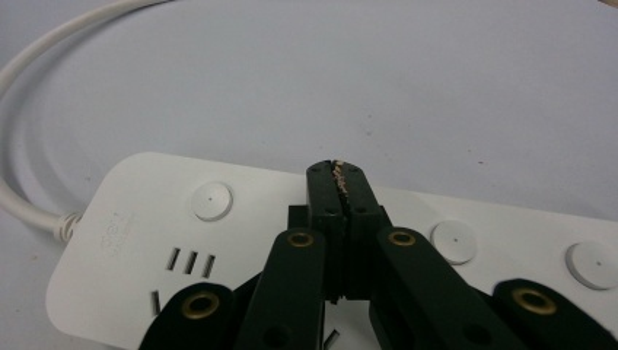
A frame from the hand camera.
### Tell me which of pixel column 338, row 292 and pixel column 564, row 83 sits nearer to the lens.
pixel column 338, row 292

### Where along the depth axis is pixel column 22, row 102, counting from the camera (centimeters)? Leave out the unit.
18.5

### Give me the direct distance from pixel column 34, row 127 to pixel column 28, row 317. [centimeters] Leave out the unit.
10.4

